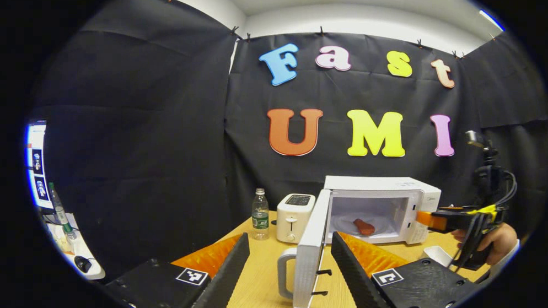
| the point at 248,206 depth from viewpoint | 99 centimetres. |
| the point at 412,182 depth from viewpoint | 50 centimetres. |
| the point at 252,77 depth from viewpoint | 102 centimetres. |
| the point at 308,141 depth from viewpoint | 93 centimetres. |
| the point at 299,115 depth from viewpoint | 96 centimetres. |
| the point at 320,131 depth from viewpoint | 93 centimetres. |
